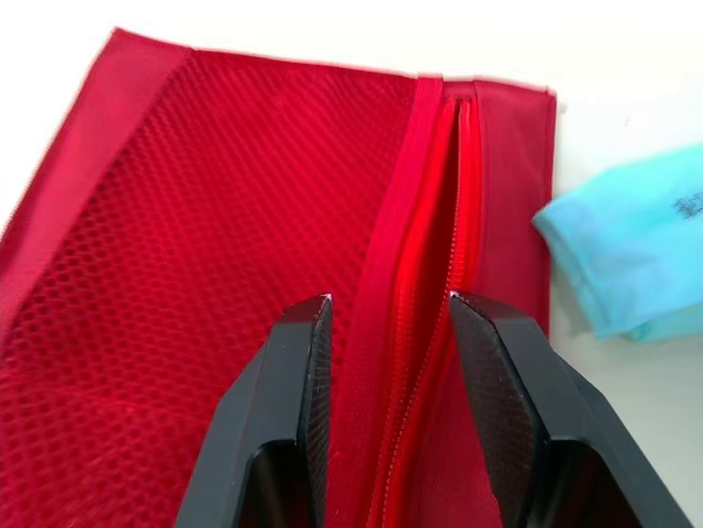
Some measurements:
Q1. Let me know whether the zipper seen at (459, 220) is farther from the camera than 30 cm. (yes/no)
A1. no

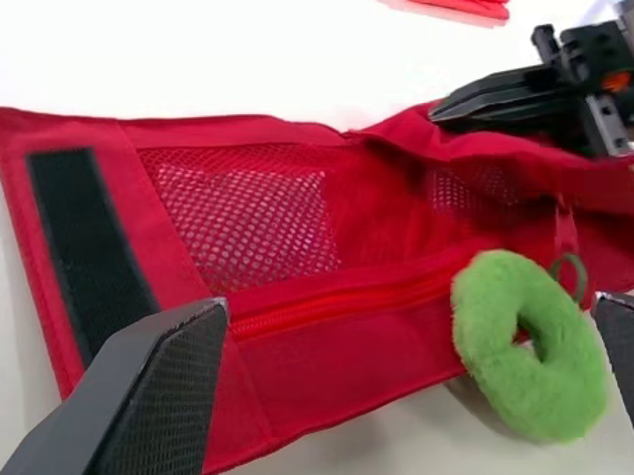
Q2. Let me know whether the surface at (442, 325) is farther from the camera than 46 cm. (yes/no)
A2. no

